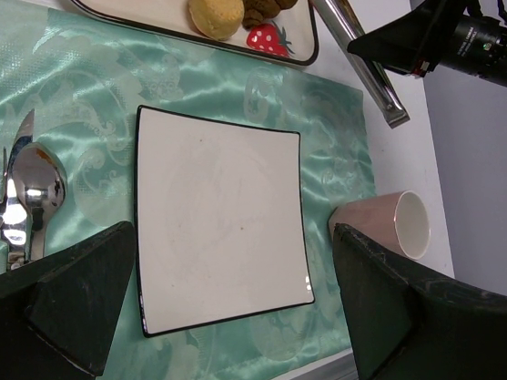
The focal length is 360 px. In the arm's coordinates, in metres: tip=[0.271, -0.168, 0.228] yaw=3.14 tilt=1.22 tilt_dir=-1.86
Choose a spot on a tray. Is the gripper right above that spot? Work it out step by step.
Tray: pixel (117, 1)
Spot straight below the gripper: (92, 254)
Error right in the picture ≈ -0.003 m
Error up in the picture ≈ 0.254 m
Picture right, in the arm's axes = (cos(yaw), sin(yaw)) = (cos(3.14), sin(3.14)) = (-1.000, 0.002)
Picture up, in the arm's axes = (-sin(yaw), cos(yaw)) = (-0.002, -1.000)
Move = error right * picture right + error up * picture up = -0.003 * (-1.000, 0.002) + 0.254 * (-0.002, -1.000) = (0.002, -0.254) m
New position = tip + move = (0.271, -0.168) + (0.002, -0.254) = (0.273, -0.422) m
Length of the move = sqrt(0.002^2 + (-0.254)^2) = 0.254 m
Lined up (within 0.02 m)? 0.254 >= 0.02, so no
